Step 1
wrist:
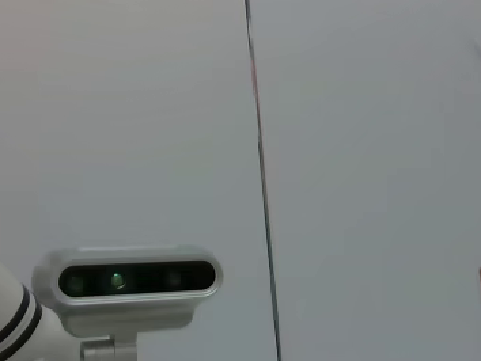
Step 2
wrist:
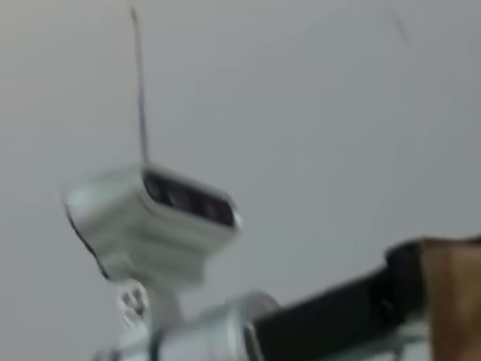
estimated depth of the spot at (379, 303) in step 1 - 815 millimetres
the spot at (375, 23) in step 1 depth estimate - 836 millimetres
